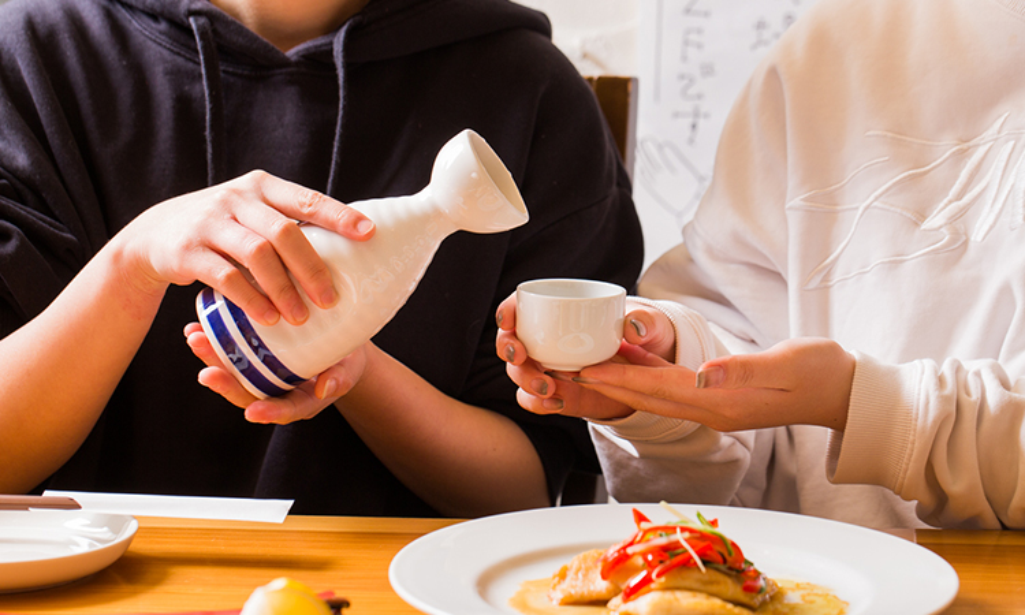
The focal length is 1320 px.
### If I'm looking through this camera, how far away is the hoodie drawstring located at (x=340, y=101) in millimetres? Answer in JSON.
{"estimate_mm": 936}

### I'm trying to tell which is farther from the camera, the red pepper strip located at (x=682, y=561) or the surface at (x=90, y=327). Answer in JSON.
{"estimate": "surface at (x=90, y=327)"}

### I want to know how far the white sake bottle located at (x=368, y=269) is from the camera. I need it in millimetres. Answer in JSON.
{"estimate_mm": 648}

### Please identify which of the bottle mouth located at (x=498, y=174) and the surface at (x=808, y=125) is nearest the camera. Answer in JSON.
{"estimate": "bottle mouth located at (x=498, y=174)"}

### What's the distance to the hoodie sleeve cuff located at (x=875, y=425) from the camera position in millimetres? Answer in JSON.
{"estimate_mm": 722}

